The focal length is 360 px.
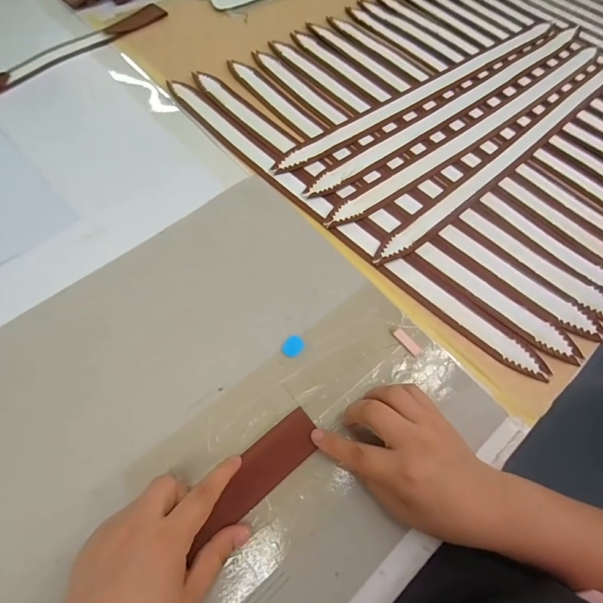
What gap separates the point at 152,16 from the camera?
57.2cm

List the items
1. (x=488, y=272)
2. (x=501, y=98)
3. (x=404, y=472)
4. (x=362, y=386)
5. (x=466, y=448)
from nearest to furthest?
(x=404, y=472) < (x=466, y=448) < (x=362, y=386) < (x=488, y=272) < (x=501, y=98)

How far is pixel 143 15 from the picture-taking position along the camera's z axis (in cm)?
57.0

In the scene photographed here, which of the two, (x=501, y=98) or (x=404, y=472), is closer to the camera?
(x=404, y=472)

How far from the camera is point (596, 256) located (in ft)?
1.293

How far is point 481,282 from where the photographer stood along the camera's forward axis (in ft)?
1.224

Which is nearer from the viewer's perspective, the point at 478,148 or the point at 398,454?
the point at 398,454

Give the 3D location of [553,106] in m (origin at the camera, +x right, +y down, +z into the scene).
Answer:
(0.353, -0.272, 0.503)

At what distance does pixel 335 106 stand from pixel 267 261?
0.854ft

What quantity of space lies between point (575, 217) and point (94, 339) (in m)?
0.530

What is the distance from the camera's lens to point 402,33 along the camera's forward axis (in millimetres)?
580

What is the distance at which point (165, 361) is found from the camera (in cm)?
32.6

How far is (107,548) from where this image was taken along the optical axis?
0.224m

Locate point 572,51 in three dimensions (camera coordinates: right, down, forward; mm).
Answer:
(426, -392, 564)

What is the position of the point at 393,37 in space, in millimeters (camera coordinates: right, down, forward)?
(146, -420, 573)

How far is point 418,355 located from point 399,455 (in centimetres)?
11.1

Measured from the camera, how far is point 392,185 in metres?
0.430

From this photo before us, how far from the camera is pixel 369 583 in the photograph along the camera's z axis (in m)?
0.265

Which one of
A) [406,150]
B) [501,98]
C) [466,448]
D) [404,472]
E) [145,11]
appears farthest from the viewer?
[145,11]

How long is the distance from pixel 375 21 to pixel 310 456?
662 millimetres

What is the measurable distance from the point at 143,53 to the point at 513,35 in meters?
0.585

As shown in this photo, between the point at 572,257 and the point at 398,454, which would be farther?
the point at 572,257

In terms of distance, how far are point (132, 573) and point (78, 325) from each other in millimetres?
206
